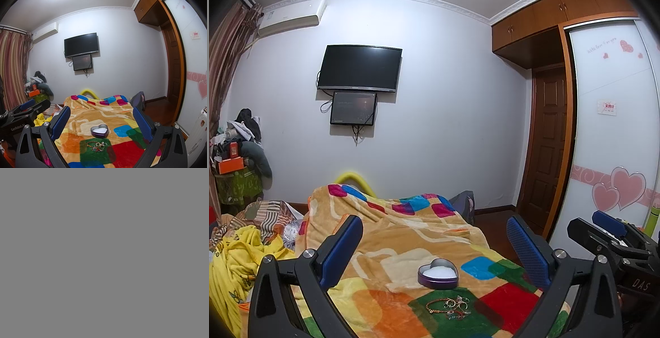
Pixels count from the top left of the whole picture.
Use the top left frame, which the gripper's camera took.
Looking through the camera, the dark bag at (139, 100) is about 1.4 m away.
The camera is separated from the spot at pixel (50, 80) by 1.7 m.
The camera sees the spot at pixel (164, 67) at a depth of 1.5 m.
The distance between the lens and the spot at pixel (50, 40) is 1.5 m.
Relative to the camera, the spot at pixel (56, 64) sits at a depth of 1.6 m.
